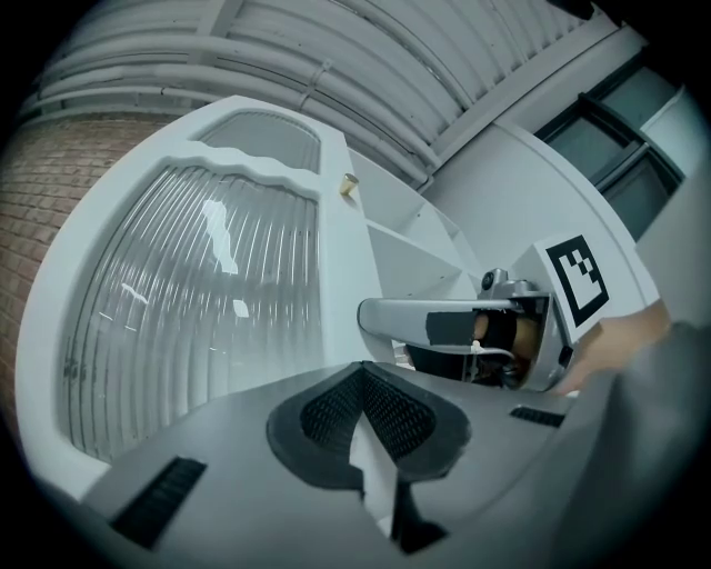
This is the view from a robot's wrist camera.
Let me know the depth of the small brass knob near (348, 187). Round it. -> 7 inches.
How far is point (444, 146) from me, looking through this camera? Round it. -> 41 inches.
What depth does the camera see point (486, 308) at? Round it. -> 3 inches.
